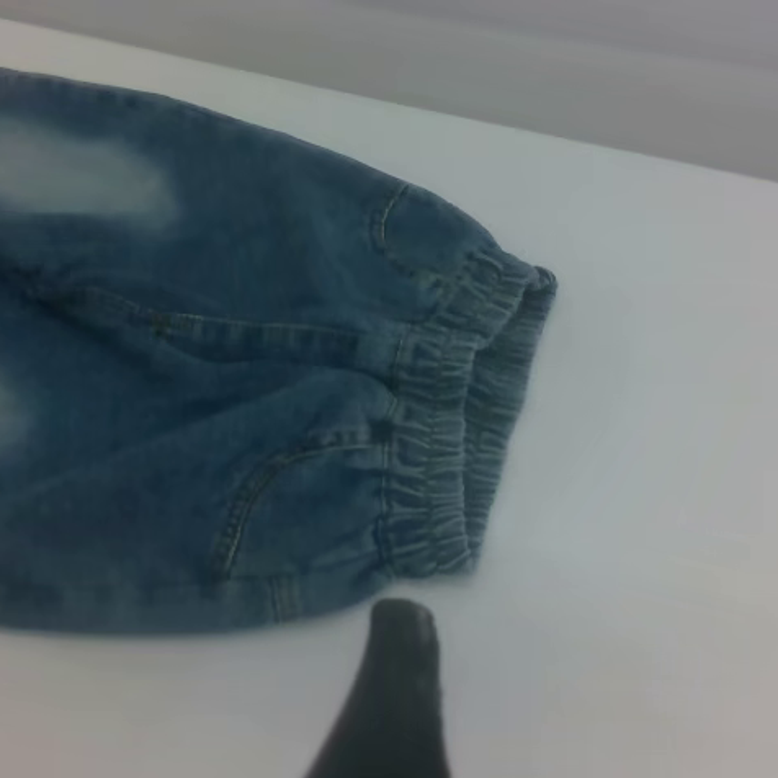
Which side of the image, right or left, is nearer to the pants seen at [136, 394]?
=> left
Would a gripper entering from the left border of the photo reach the pants seen at [136, 394] sooner than one entering from the right border?
=> yes
